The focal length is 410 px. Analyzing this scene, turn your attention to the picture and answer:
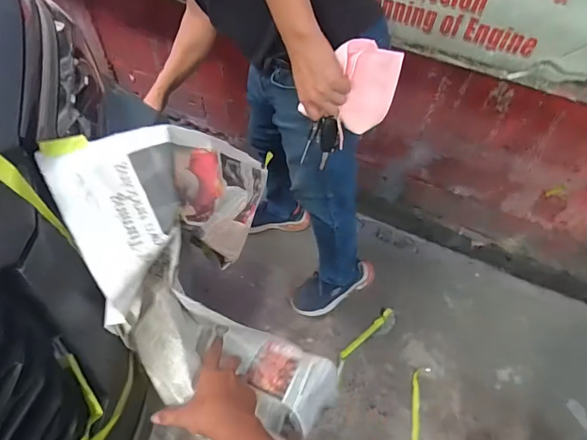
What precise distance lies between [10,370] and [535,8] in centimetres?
124.0

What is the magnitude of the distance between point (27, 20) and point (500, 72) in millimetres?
1120

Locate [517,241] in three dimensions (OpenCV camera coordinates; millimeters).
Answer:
(998, 98, 1836)

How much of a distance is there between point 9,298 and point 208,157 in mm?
288

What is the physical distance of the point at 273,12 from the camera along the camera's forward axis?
63.1 centimetres

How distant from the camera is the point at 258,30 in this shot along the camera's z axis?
78.7 cm

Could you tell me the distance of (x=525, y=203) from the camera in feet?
5.581

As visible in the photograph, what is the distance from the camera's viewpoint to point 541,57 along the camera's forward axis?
1.076 meters

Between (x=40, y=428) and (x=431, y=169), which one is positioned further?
(x=431, y=169)

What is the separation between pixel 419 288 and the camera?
160.7 centimetres

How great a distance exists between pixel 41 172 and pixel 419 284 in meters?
1.428

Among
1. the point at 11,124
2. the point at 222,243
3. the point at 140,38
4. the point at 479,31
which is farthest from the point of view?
the point at 140,38

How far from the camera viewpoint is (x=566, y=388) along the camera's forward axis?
4.522 ft

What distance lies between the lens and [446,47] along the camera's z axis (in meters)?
1.165

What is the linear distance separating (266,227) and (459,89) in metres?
0.861

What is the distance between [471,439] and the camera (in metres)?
1.331

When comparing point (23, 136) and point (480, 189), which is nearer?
point (23, 136)

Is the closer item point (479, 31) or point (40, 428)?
point (40, 428)

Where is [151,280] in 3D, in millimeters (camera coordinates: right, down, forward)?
(-203, 87, 585)

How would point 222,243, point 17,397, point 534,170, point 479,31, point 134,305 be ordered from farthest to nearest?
point 534,170 → point 479,31 → point 222,243 → point 134,305 → point 17,397

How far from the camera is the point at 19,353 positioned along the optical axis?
40.5 centimetres

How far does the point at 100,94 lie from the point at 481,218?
1699 millimetres

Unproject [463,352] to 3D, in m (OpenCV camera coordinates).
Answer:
(0.599, 0.466, 1.444)
